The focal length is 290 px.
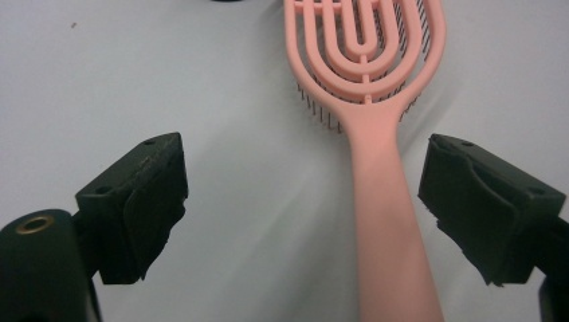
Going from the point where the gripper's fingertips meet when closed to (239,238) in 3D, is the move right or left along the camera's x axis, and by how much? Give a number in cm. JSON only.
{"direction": "left", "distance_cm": 3.2}

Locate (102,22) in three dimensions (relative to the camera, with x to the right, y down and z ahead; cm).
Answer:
(-12.8, -9.8, 20.3)

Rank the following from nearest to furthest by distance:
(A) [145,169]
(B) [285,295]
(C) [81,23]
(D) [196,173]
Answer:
(A) [145,169], (B) [285,295], (D) [196,173], (C) [81,23]

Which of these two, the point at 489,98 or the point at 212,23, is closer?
the point at 489,98

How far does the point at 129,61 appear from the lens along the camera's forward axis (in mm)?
188

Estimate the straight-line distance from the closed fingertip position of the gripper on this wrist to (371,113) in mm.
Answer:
43

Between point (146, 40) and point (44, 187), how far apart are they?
4.27 inches

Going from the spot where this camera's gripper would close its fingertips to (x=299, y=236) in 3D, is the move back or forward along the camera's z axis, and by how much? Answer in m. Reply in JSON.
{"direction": "forward", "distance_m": 0.030}

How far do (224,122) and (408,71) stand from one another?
0.10 meters

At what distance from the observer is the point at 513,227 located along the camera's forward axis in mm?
64

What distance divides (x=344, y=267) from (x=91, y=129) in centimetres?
16.2

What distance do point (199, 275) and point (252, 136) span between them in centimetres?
7.6

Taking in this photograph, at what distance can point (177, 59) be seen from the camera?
0.609 ft

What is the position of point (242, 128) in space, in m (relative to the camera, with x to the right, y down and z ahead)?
(-0.024, -0.019, 0.165)

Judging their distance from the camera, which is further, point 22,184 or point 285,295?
point 22,184

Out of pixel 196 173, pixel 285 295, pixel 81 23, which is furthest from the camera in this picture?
pixel 81 23

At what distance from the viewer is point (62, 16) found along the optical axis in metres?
0.21

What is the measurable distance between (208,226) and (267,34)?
0.410ft

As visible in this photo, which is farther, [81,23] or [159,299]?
[81,23]

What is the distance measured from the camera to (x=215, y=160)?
15.9 centimetres

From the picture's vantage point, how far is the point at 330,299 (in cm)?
13.1

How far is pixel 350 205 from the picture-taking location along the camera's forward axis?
0.14 metres

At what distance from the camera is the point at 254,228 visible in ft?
0.47

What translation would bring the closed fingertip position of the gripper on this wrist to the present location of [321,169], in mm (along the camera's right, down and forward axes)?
(9, 3, 42)

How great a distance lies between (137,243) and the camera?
0.07 metres

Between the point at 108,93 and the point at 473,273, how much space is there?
22.2 centimetres

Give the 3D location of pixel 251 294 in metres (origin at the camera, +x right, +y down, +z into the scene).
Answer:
(-0.015, 0.062, 0.134)
